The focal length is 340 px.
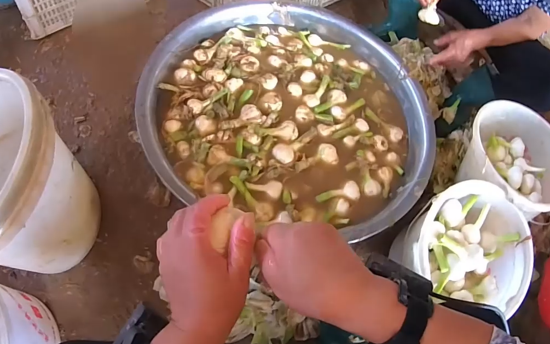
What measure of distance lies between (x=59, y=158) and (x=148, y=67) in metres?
0.304

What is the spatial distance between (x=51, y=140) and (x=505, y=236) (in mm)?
858

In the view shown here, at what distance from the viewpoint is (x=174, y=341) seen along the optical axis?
0.784 feet

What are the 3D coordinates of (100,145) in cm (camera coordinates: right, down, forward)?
(-43.1, -7.5, 76.4)

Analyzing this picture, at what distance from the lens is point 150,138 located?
613 mm

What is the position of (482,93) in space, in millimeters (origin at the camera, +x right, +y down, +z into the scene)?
(614, -245, 844)

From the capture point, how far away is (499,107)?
0.669 metres

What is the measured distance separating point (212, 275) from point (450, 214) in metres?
0.546

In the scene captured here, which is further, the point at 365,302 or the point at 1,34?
the point at 1,34

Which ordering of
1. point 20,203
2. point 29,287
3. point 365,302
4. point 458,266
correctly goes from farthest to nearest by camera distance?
point 29,287, point 458,266, point 20,203, point 365,302

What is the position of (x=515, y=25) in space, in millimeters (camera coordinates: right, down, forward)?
(700, -440, 728)

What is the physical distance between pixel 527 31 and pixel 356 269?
0.952 meters

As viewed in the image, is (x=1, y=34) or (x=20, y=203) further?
(x=1, y=34)

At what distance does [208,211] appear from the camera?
0.880ft

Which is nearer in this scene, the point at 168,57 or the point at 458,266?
the point at 458,266

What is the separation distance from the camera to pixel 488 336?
22.6 cm

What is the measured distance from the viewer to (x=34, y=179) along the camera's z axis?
368 mm

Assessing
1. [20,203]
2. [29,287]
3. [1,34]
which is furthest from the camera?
[1,34]

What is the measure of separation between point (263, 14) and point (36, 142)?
0.687m

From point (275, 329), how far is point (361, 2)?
3.811ft

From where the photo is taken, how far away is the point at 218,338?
0.806 ft

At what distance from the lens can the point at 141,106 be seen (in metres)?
0.642

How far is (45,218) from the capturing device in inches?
16.76
